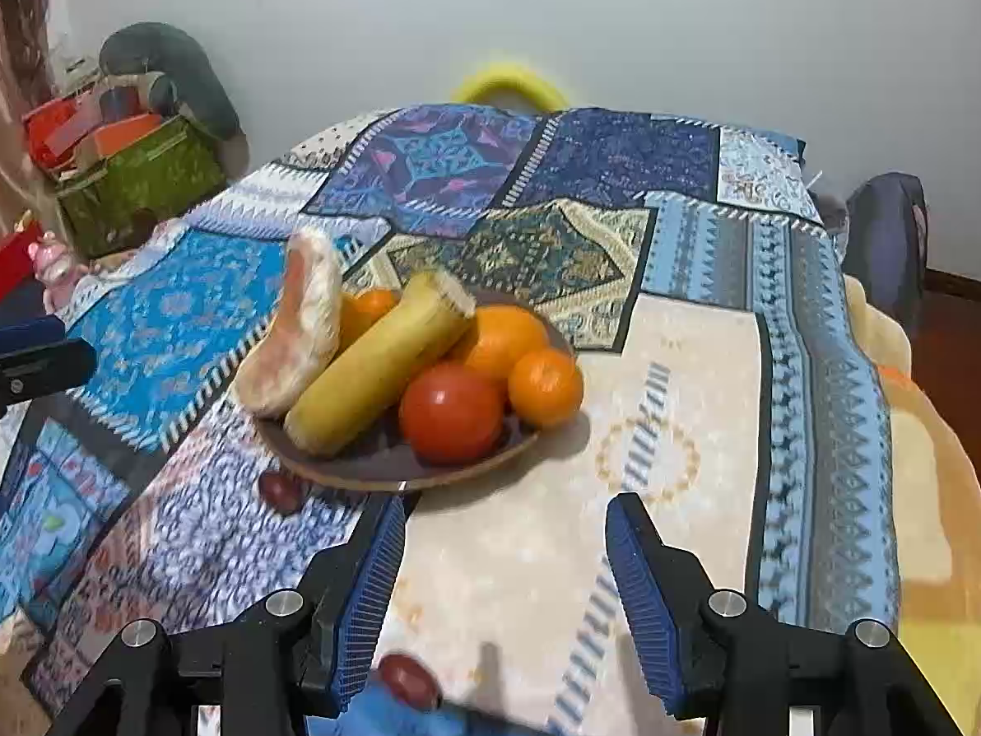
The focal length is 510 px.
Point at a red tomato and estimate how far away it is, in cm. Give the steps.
Pixel: (449, 415)
Edge pixels: (398, 413), (502, 413)
Span in pixels = 502 − 398 = 104 px
Actual span ≈ 5.0 cm
Distance from the camera = focal length × actual span / span in pixels = 510 × 5.0 / 104 = 24.5 cm
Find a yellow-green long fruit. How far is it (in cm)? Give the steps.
Pixel: (367, 378)
Edge pixels: (354, 341), (404, 389)
Span in pixels = √((404 − 354)² + (389 − 341)²) = 69 px
Actual span ≈ 3.4 cm
Distance from the camera = focal length × actual span / span in pixels = 510 × 3.4 / 69 = 25.1 cm
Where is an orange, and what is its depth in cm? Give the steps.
Pixel: (546, 385)
Edge pixels: (533, 351), (558, 425)
Span in pixels = √((558 − 533)² + (425 − 351)²) = 78 px
Actual span ≈ 3.8 cm
Distance from the camera = focal length × actual span / span in pixels = 510 × 3.8 / 78 = 24.8 cm
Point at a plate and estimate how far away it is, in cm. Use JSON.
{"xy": [376, 460], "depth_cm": 25.9}
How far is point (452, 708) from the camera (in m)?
0.180
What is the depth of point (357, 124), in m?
0.568
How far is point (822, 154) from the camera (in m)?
1.084
